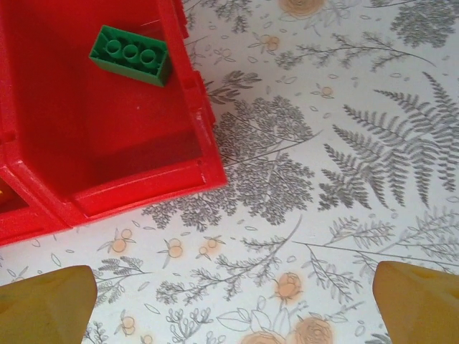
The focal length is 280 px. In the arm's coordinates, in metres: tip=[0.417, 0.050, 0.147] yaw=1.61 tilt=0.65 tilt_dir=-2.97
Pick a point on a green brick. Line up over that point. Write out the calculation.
Green brick: pixel (130, 54)
Where the gripper would land: (250, 250)
Gap right in the picture ≈ -0.096 m
Gap up in the picture ≈ 0.163 m
Picture right, in the arm's axes = (cos(yaw), sin(yaw)) = (cos(1.61), sin(1.61)) = (-0.039, 0.999)
Picture up, in the arm's axes = (-sin(yaw), cos(yaw)) = (-0.999, -0.039)
Move = gap right * picture right + gap up * picture up = -0.096 * (-0.039, 0.999) + 0.163 * (-0.999, -0.039) = (-0.159, -0.102) m
Goal = tip + move = (0.417, 0.050) + (-0.159, -0.102) = (0.258, -0.052) m
Length of the move = sqrt((-0.159)^2 + (-0.102)^2) = 0.189 m
Lined up to begin with (within 0.02 m)? 0.189 >= 0.02, so no
